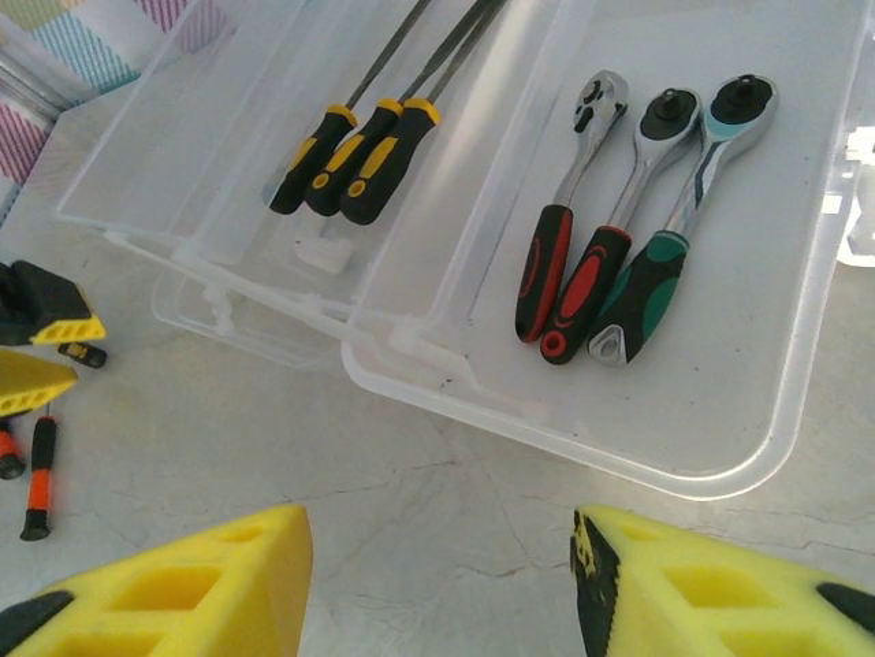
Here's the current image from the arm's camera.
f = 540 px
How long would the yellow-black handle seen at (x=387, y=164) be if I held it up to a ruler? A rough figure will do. 6 cm
